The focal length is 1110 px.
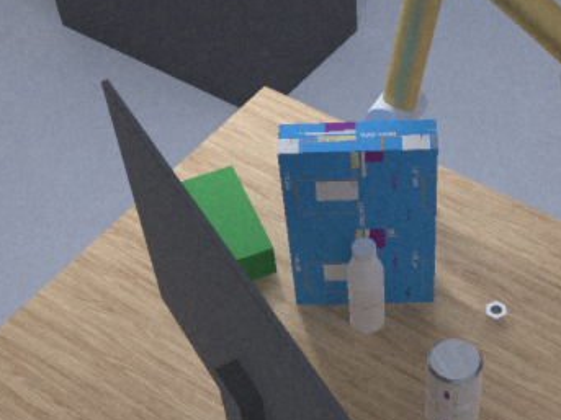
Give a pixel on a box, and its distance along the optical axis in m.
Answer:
(360,201), 1.357 m

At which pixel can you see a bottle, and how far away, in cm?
(365, 286), 139.9 cm

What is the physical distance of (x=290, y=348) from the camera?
0.899 metres

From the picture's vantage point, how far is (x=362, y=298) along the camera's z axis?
141.6 centimetres

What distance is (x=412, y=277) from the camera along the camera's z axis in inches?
57.39

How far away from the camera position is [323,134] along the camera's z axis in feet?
4.328

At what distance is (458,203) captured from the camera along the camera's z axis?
1.616 m

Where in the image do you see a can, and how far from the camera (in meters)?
[453, 386], 1.265 meters

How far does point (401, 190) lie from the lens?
4.394 ft

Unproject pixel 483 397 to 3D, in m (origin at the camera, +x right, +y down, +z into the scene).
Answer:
(0.257, 0.238, 1.383)

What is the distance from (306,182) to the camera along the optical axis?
133.7cm

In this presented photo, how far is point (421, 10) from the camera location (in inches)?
51.84
